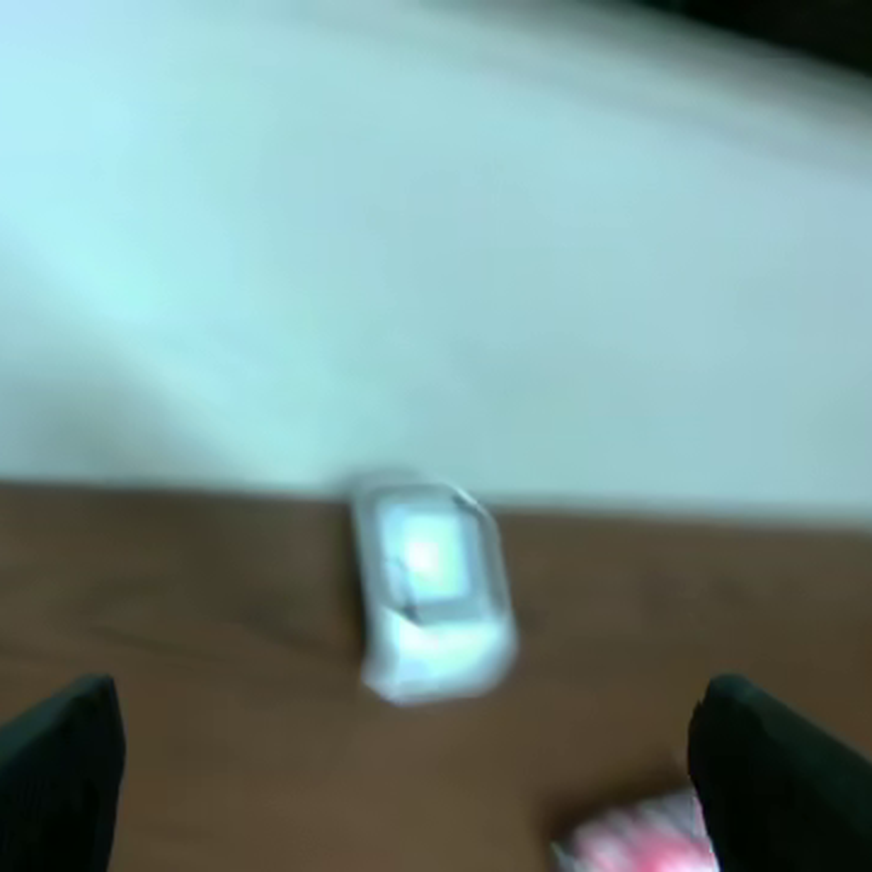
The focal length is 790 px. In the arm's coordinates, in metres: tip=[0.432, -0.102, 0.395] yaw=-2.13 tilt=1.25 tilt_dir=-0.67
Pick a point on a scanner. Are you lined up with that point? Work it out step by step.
Scanner: at (429, 589)
Spot straight below the gripper: below the image
Error right in the image ≈ 0.133 m
Error up in the image ≈ 0.254 m
Image right, in the arm's axes = (cos(yaw), sin(yaw)) = (cos(-2.13), sin(-2.13)) = (-0.531, -0.848)
Image up, in the arm's axes = (-sin(yaw), cos(yaw)) = (0.848, -0.531)
Move = error right × image right + error up × image up = 0.133 × (-0.531, -0.848) + 0.254 × (0.848, -0.531) = (0.145, -0.248) m
Goal = tip + move = (0.432, -0.102) + (0.145, -0.248) = (0.577, -0.350) m
Length of the move = √(0.145² + (-0.248)²) = 0.287 m
Lined up (within 0.02 m)? 0.287 ≥ 0.02, so no
